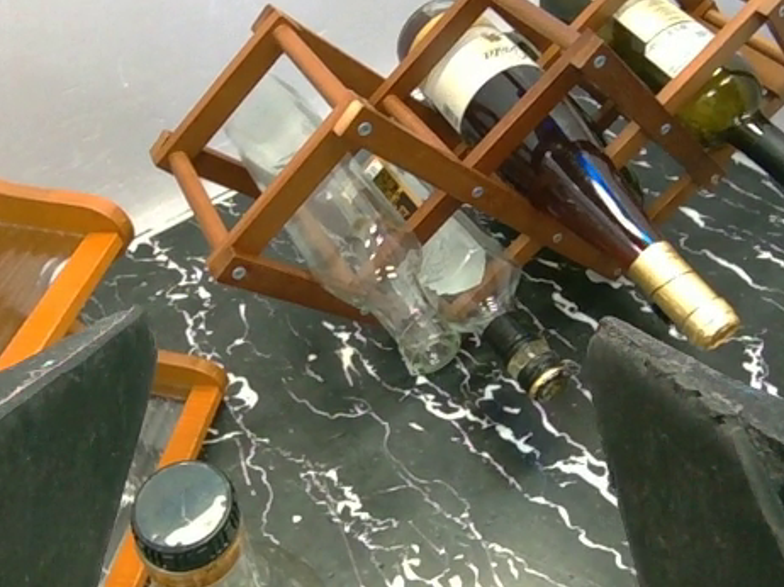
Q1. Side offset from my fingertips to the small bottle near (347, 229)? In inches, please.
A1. left by 0.6 in

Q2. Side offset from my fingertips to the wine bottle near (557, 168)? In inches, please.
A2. right by 4.6 in

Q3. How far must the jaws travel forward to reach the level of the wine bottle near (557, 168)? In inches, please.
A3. ~10.1 in

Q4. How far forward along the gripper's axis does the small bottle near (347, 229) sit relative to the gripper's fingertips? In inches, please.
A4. ~7.4 in

